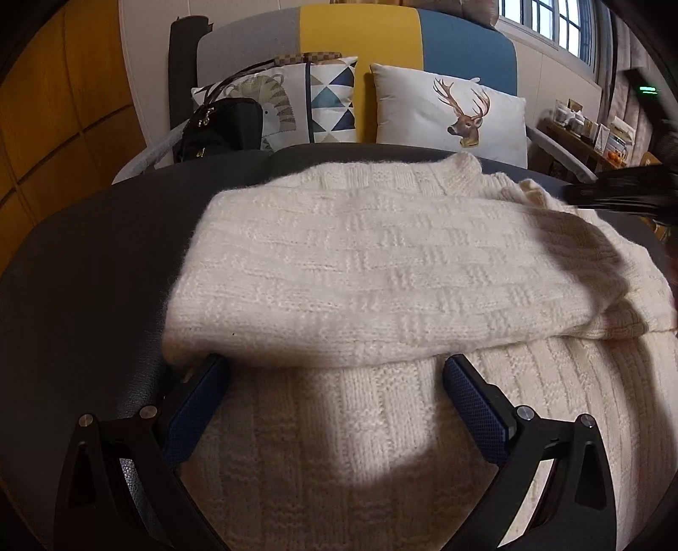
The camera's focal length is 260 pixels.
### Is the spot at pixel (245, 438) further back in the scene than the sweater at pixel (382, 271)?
No.

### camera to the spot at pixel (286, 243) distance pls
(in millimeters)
150 millimeters.

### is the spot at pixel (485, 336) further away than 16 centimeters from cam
No.

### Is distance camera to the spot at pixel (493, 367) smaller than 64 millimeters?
No.

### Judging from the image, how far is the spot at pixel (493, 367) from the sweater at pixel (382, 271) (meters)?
0.080 meters.

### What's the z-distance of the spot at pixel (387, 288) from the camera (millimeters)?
132 millimeters.

